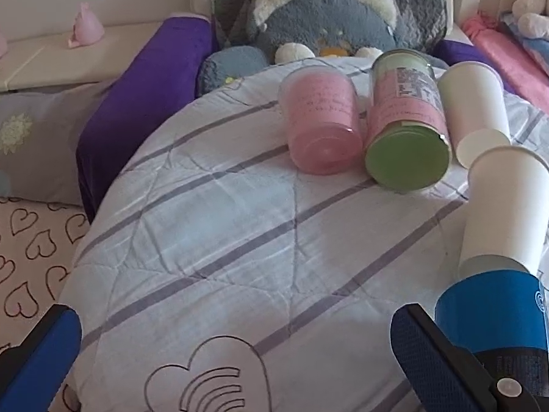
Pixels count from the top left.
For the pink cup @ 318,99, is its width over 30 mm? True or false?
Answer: True.
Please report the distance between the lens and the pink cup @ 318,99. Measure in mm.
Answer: 268 mm.
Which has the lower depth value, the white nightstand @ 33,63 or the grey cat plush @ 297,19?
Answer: The grey cat plush.
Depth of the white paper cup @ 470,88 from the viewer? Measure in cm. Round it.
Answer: 28 cm.
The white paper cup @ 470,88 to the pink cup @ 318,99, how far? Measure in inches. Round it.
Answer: 6 in.
